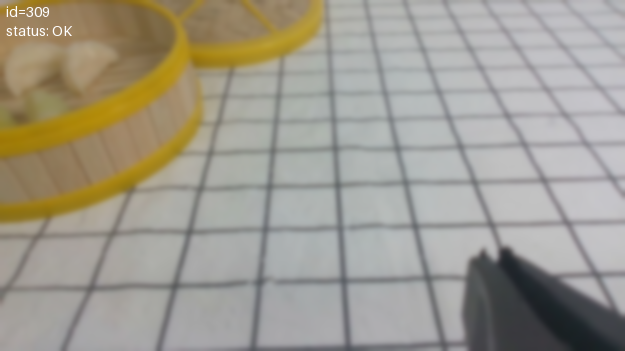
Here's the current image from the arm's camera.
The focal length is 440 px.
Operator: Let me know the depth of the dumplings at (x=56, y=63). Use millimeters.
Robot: 368
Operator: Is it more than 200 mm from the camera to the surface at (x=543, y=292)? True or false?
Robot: False
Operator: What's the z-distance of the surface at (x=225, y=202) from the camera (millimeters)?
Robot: 301
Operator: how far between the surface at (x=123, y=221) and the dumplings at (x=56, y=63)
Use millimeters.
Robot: 173
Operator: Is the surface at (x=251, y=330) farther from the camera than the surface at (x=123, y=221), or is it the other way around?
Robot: surface at (x=123, y=221)
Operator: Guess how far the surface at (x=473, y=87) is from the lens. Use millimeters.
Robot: 400
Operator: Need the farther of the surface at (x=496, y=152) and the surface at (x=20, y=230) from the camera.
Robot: surface at (x=496, y=152)
